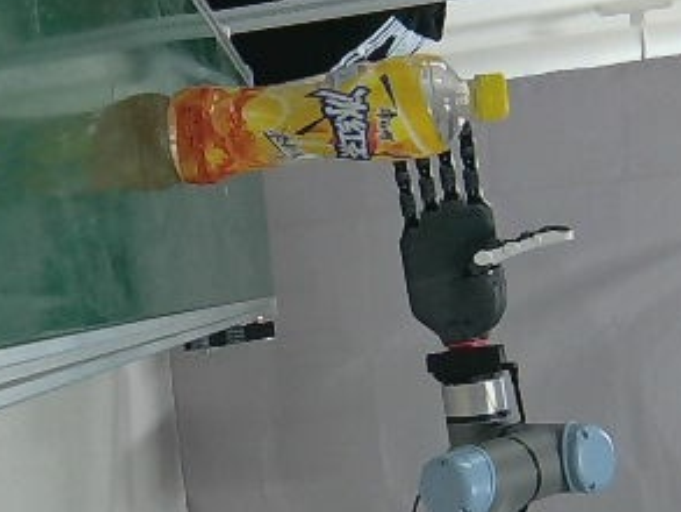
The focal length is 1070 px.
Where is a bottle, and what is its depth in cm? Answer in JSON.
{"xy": [403, 108], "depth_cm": 74.4}
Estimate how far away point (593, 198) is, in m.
1.50
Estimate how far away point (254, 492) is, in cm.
161.6
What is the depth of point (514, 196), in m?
1.52
